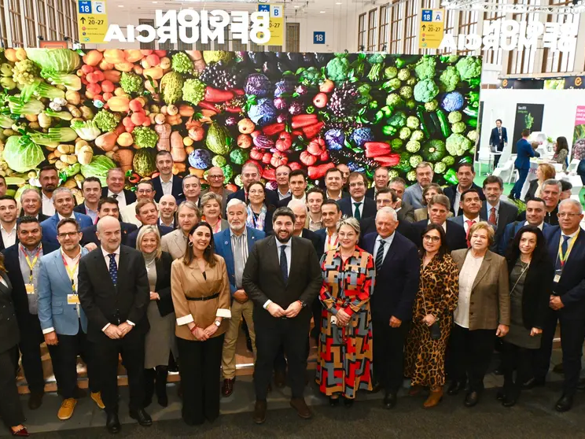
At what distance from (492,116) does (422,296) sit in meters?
13.8

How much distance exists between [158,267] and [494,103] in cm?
1469

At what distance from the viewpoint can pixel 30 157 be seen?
5.86m

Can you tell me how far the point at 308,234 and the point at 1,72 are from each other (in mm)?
4128

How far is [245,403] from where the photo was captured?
4.04 m

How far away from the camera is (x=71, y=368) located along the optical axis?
3.69 m

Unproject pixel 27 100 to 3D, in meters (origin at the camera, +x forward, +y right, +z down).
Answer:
(5.69, -3.06, -1.37)

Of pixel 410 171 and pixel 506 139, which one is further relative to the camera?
pixel 506 139

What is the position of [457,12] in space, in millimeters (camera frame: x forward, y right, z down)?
(25571, 8178, -10312)

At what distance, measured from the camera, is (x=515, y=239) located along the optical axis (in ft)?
12.6

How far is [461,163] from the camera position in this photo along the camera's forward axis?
20.8 ft

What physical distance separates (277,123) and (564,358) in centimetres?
398

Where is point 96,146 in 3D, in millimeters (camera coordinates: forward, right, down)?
(5992, -2365, -876)

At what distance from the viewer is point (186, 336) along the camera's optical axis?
3509 mm

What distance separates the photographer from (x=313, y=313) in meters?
4.49

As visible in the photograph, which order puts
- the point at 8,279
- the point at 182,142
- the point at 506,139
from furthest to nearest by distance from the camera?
the point at 506,139
the point at 182,142
the point at 8,279

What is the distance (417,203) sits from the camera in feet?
18.5

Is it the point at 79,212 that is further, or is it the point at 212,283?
the point at 79,212

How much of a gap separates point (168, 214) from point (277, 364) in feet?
5.27

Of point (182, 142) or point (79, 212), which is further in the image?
point (182, 142)

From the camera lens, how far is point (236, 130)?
6268 mm

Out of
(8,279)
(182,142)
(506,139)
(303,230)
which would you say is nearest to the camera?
(8,279)

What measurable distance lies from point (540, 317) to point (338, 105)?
3.62 meters
